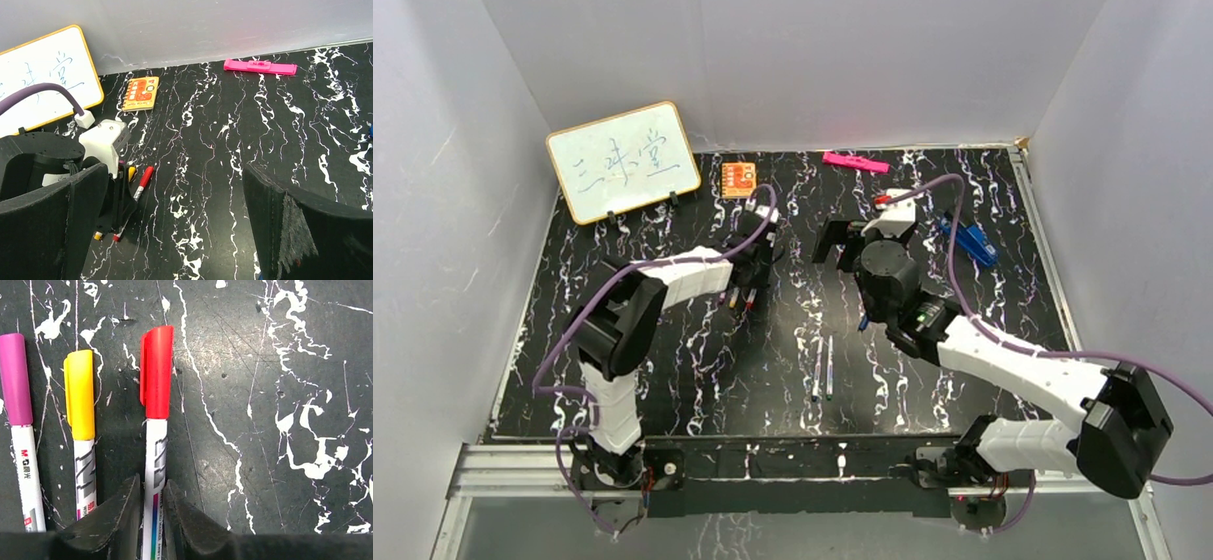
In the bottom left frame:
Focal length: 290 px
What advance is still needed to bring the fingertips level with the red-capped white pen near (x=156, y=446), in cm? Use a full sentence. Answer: Ignoring sideways offset, the red-capped white pen near (x=156, y=446) is ahead of the fingertips along the tool axis by 0.7 cm.
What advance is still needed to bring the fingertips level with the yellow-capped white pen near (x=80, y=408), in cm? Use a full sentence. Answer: Ignoring sideways offset, the yellow-capped white pen near (x=80, y=408) is ahead of the fingertips along the tool axis by 1.9 cm.
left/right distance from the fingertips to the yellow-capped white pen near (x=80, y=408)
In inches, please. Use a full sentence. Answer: Relative to the jaws, the side-to-side position of the yellow-capped white pen near (x=80, y=408) is 1.3 in left.
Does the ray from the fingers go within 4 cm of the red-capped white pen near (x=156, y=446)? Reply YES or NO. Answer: YES
